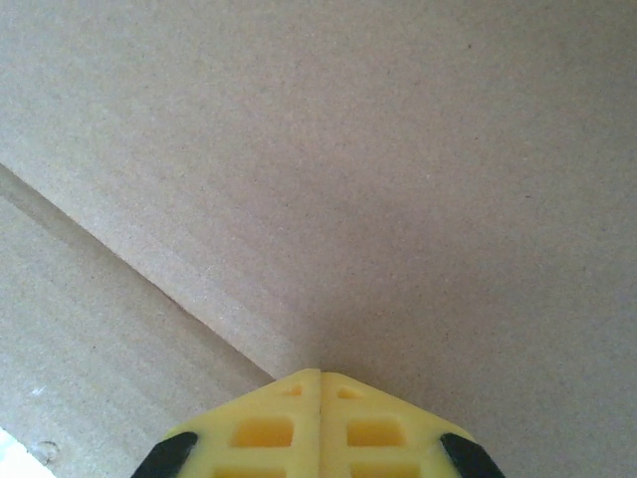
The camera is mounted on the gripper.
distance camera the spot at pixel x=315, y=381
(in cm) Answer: Approx. 8.3 centimetres
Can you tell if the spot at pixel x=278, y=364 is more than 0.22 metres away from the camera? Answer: No
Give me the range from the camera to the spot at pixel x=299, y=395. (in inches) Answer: Approx. 3.1 inches
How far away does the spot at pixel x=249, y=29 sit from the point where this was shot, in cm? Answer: Approx. 9.7 centimetres
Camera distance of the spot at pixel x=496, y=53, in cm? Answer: Approx. 8.8 centimetres
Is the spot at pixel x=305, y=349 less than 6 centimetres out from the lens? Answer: No
